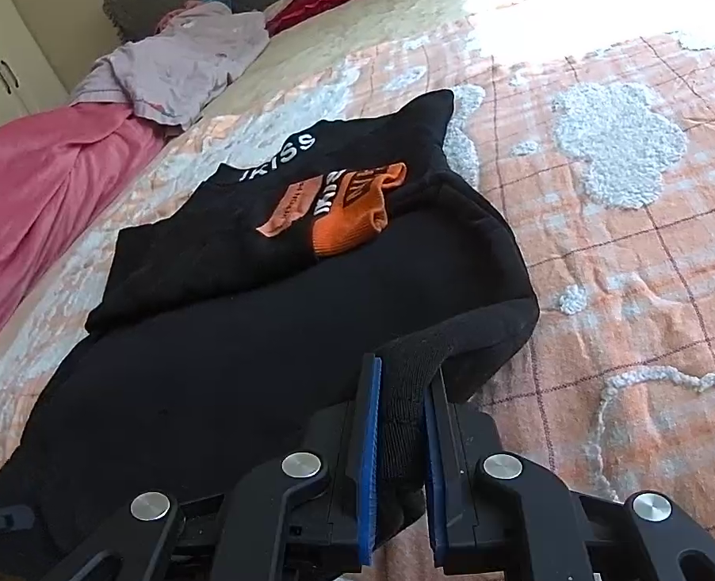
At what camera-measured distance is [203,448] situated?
0.26m

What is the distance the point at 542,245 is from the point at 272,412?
173 millimetres

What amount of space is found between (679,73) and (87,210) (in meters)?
1.00

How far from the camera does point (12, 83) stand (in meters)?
2.20

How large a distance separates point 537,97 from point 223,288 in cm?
30.6

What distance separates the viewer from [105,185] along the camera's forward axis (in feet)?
2.99

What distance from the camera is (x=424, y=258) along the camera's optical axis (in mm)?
280

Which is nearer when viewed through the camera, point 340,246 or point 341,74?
point 340,246

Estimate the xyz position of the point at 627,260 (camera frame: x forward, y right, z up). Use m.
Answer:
(0.216, 0.134, 0.013)

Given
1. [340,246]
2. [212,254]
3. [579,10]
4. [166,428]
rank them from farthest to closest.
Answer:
[579,10]
[212,254]
[340,246]
[166,428]

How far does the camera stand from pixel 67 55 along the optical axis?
2.41 m

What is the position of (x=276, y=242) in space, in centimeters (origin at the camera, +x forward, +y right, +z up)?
(35.4, -6.0, 3.4)

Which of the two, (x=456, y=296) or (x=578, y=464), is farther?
(x=456, y=296)

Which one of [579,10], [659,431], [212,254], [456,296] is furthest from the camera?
[579,10]

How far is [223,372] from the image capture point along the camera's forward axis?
0.970 ft

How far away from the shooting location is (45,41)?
2.35m

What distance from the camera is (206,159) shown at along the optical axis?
0.71 m

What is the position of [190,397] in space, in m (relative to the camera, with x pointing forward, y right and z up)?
(0.296, -0.107, -0.069)

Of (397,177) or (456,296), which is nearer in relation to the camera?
(456,296)

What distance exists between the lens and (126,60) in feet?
3.41

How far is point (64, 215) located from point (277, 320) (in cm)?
76.3

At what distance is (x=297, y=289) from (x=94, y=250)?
516 mm

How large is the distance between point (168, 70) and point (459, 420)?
1297 mm
